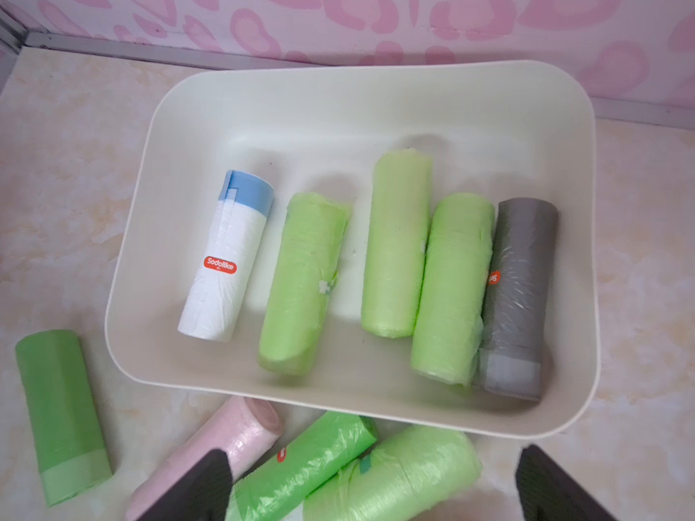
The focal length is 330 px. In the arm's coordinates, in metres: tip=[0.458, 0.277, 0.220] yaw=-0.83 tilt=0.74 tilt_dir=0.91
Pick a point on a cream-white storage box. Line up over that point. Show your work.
Cream-white storage box: at (142, 241)
Spot straight below the gripper: (398, 416)
Offset right in the picture ≈ -0.223 m
Offset up in the picture ≈ 0.129 m
Picture right, in the arm's axes = (cos(yaw), sin(yaw)) = (cos(-0.83), sin(-0.83)) = (0.675, -0.738)
Picture up, in the arm's axes = (-sin(yaw), cos(yaw)) = (0.738, 0.675)
Move = offset right × picture right + offset up × picture up = -0.223 × (0.675, -0.738) + 0.129 × (0.738, 0.675) = (-0.055, 0.252) m
Goal = tip + move = (0.458, 0.277) + (-0.055, 0.252) = (0.403, 0.529) m
Distance to move = √((-0.055)² + 0.252²) = 0.258 m
Lined up to begin with (within 0.02 m)? 0.258 ≥ 0.02, so no
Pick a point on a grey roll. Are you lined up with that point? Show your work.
Grey roll: at (518, 290)
Spot straight below the gripper: (398, 416)
Offset right in the picture ≈ 0.093 m
Offset up in the picture ≈ 0.083 m
Picture right, in the arm's axes = (cos(yaw), sin(yaw)) = (cos(-0.83), sin(-0.83)) = (0.675, -0.738)
Picture up, in the arm's axes = (-sin(yaw), cos(yaw)) = (0.738, 0.675)
Move = offset right × picture right + offset up × picture up = 0.093 × (0.675, -0.738) + 0.083 × (0.738, 0.675) = (0.124, -0.013) m
Goal = tip + move = (0.458, 0.277) + (0.124, -0.013) = (0.582, 0.264) m
Distance to move = √(0.124² + (-0.013)²) = 0.125 m
Lined up (within 0.02 m)? 0.125 ≥ 0.02, so no
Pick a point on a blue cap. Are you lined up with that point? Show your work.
Blue cap: at (249, 191)
Spot straight below the gripper: (398, 416)
Offset right in the picture ≈ -0.133 m
Offset up in the picture ≈ 0.176 m
Picture right, in the arm's axes = (cos(yaw), sin(yaw)) = (cos(-0.83), sin(-0.83)) = (0.675, -0.738)
Picture up, in the arm's axes = (-sin(yaw), cos(yaw)) = (0.738, 0.675)
Move = offset right × picture right + offset up × picture up = -0.133 × (0.675, -0.738) + 0.176 × (0.738, 0.675) = (0.040, 0.217) m
Goal = tip + move = (0.458, 0.277) + (0.040, 0.217) = (0.498, 0.494) m
Distance to move = √(0.040² + 0.217²) = 0.221 m
Lined up (within 0.02 m)? 0.221 ≥ 0.02, so no
